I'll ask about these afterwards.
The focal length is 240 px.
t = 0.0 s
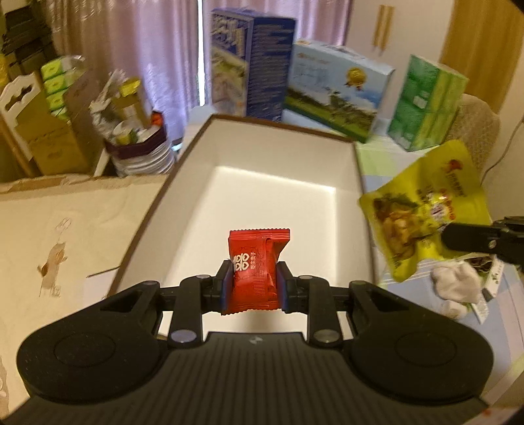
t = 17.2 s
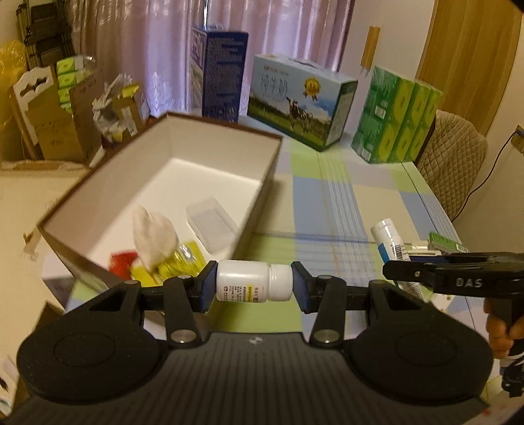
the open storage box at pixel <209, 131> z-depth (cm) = 45.8
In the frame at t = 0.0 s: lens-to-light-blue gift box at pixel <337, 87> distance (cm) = 52.0
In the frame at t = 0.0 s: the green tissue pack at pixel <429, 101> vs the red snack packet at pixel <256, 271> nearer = red snack packet
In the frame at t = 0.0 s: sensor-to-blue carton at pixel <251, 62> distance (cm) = 37.7
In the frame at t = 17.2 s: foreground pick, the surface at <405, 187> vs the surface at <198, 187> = surface at <198, 187>
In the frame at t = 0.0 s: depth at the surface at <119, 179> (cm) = 81.8
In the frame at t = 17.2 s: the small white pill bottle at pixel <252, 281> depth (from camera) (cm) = 12.8
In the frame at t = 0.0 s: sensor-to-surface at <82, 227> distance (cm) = 66.7
